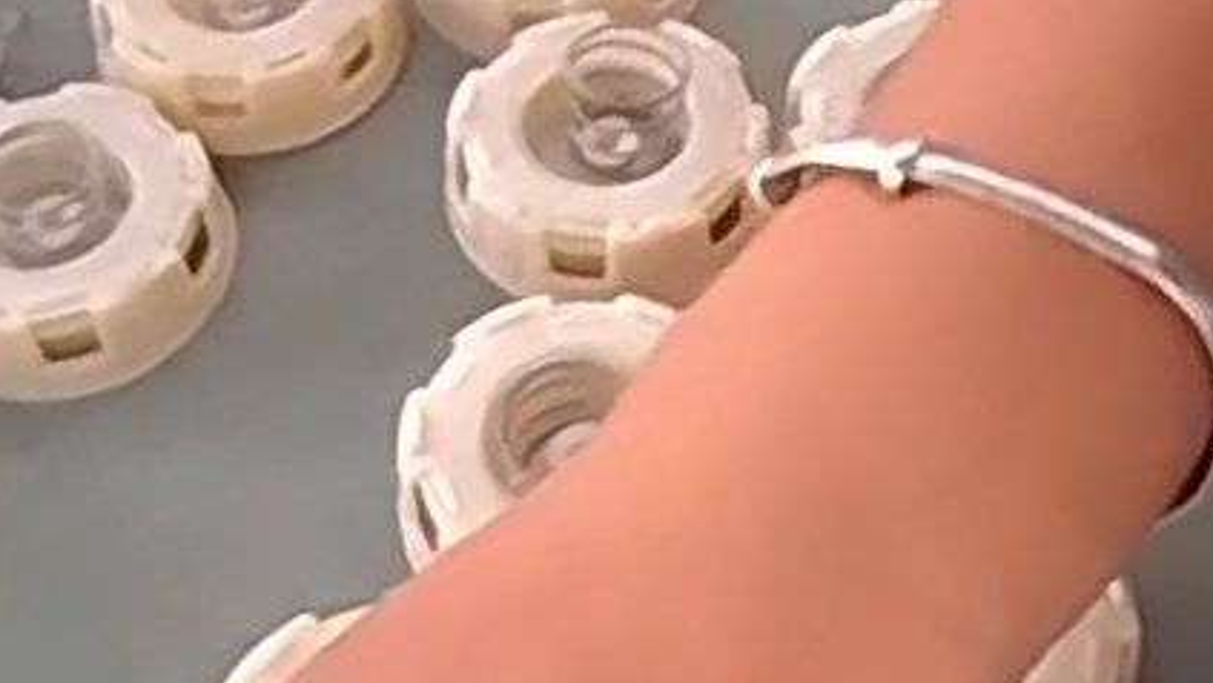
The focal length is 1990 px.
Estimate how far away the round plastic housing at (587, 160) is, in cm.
38.5
